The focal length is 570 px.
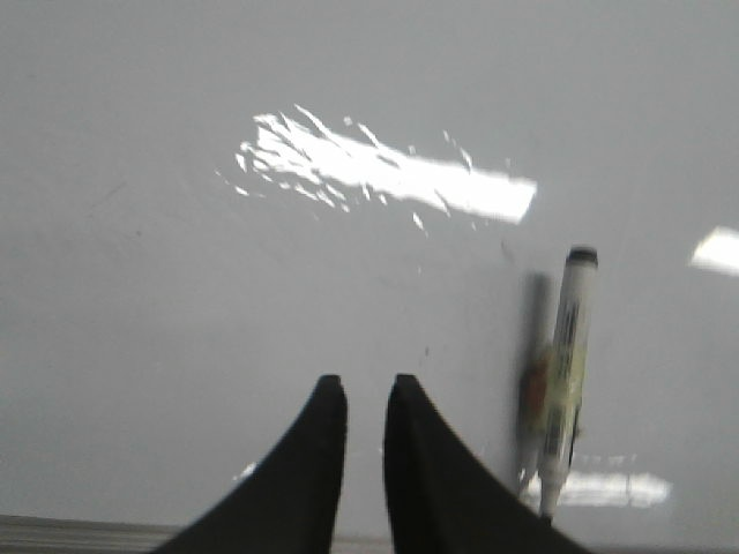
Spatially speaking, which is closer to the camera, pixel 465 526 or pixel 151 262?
pixel 465 526

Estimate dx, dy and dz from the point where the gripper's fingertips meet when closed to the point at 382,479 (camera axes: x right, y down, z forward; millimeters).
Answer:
(6, 68, 139)

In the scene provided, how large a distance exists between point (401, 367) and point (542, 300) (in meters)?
0.09

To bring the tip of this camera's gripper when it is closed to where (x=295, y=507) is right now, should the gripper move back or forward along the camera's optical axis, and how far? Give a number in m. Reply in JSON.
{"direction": "back", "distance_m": 0.047}

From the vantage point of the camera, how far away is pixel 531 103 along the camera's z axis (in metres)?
0.32

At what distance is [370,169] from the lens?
28.1 cm

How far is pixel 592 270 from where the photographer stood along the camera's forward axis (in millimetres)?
272

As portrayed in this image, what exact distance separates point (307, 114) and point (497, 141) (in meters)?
0.11

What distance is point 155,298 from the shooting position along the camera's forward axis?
235mm

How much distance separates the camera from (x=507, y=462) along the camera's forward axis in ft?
0.91

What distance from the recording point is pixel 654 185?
1.125 feet

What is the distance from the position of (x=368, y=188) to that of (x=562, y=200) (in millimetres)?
115

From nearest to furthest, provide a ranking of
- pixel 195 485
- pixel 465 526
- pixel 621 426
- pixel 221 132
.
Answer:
pixel 465 526, pixel 195 485, pixel 221 132, pixel 621 426

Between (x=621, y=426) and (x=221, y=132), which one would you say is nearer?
(x=221, y=132)

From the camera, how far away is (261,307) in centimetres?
24.9

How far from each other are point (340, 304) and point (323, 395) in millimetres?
162

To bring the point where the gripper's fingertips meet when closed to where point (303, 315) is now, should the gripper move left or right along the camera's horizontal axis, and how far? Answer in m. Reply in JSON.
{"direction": "left", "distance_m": 0.030}

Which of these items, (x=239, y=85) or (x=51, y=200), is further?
(x=239, y=85)

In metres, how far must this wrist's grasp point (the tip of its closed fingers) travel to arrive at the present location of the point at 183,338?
0.14

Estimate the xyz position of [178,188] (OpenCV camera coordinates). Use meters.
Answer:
(-0.083, -0.028, 0.248)

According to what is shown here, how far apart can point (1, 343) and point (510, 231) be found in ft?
0.77

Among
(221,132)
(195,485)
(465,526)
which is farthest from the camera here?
(221,132)

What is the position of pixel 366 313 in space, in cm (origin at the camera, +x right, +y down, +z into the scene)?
(-0.2, 2.8, 26.6)

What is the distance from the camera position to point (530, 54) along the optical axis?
331 mm

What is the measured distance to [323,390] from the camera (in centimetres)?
10.3

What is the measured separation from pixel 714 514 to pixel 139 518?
0.29 meters

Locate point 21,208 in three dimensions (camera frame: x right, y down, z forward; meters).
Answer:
(-0.137, -0.018, 0.226)
